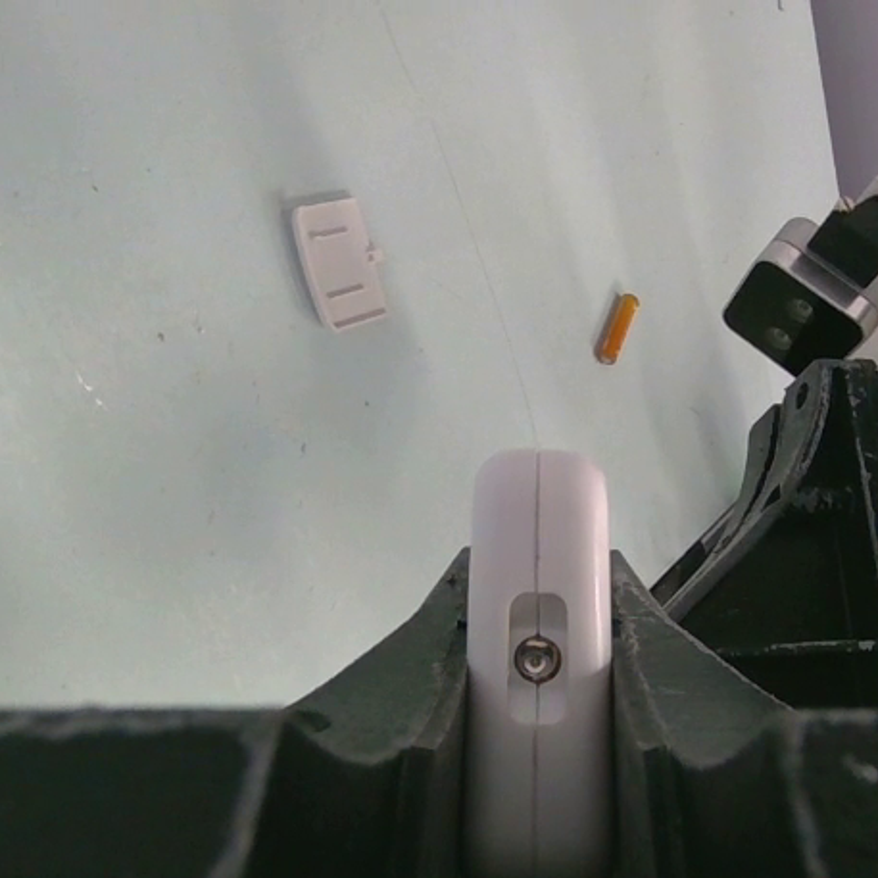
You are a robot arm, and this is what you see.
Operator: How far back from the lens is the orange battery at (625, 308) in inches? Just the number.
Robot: 18.3
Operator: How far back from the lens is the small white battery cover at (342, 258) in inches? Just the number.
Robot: 13.1
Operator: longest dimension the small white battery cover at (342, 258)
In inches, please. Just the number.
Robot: 1.9
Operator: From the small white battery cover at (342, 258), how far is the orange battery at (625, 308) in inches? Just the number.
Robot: 7.2
